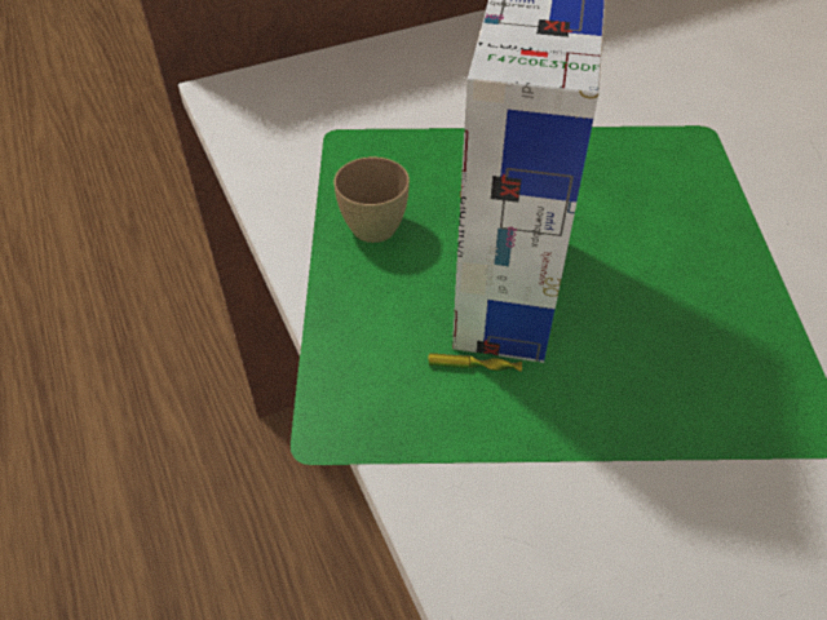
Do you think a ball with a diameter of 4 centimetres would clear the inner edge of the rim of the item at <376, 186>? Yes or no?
yes
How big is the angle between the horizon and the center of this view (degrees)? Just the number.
49
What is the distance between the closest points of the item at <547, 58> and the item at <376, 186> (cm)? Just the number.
6
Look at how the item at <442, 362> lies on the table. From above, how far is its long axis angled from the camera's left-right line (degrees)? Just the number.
6
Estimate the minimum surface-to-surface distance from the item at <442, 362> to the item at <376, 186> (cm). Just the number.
14
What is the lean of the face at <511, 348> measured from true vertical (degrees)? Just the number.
0
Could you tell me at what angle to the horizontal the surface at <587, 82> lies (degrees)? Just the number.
0
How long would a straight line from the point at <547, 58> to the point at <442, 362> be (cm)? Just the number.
26
